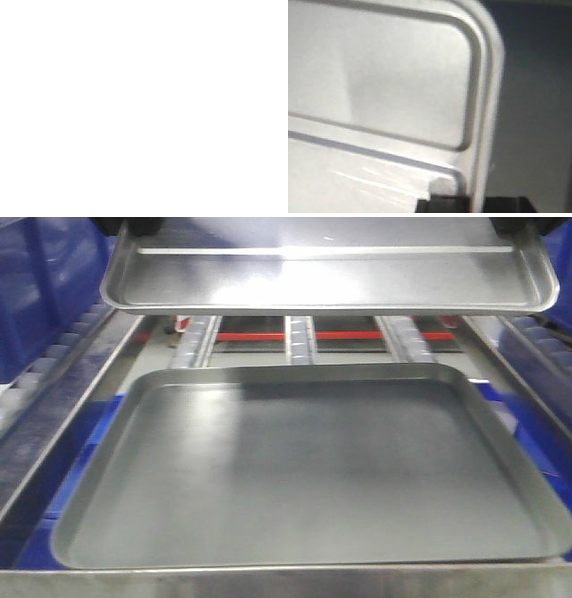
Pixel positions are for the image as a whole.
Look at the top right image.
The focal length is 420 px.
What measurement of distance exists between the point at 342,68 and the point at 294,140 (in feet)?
0.103

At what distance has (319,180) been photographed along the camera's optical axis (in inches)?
5.77

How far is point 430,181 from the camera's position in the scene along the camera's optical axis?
5.12 inches

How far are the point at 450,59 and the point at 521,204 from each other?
49mm

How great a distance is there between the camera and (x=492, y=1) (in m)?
0.344

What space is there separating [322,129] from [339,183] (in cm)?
1.9

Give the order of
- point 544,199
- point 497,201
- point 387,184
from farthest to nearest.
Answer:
point 544,199 > point 387,184 > point 497,201

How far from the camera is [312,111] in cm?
14.6

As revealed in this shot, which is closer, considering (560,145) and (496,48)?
(496,48)

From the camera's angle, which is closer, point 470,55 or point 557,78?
point 470,55

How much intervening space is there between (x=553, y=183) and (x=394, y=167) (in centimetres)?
20.3

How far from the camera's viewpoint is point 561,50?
1.054ft

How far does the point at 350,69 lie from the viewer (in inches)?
5.51

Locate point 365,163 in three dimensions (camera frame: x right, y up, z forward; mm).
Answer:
(-21, -19, 140)

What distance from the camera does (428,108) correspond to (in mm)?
133

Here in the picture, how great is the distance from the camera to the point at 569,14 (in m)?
0.321

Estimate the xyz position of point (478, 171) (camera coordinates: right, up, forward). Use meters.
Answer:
(0.015, -0.019, 0.123)

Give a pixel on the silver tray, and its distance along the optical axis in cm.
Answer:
[324, 77], 14.3 cm
